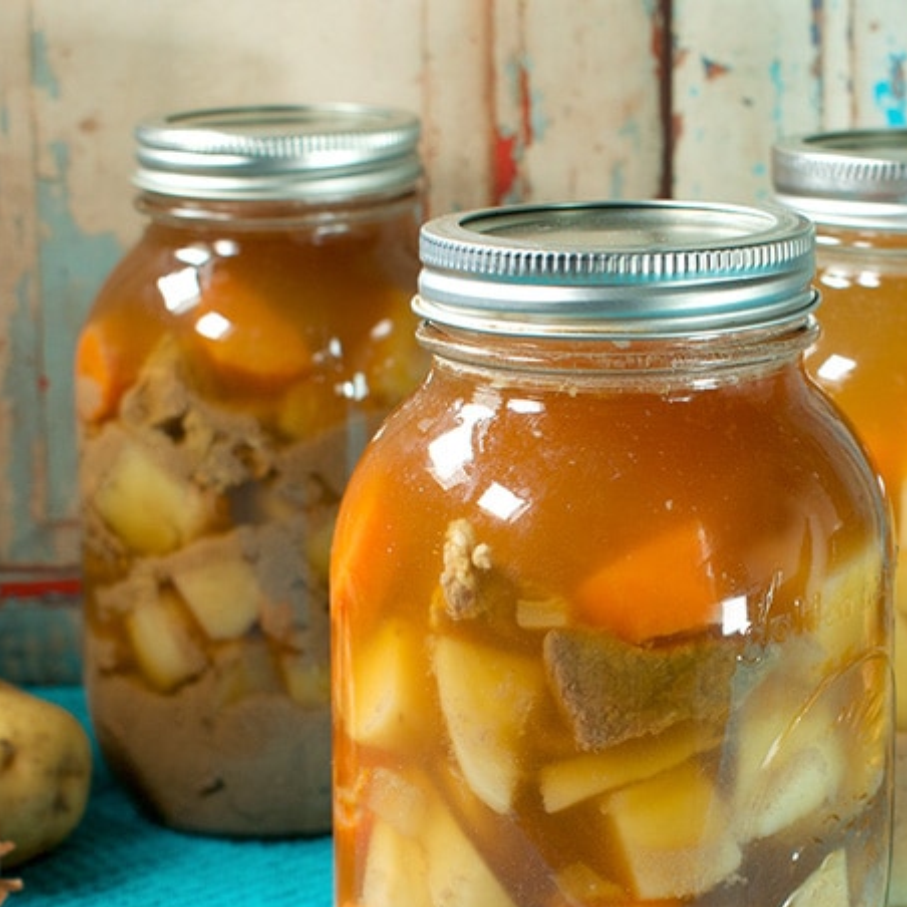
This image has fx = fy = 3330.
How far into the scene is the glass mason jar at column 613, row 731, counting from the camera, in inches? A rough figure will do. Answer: 23
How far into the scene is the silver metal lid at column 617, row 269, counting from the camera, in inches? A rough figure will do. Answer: 23
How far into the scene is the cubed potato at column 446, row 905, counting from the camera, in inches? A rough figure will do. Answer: 24
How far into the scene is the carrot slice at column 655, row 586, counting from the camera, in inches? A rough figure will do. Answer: 23
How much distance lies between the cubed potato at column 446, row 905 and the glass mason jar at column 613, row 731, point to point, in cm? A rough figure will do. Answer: 5
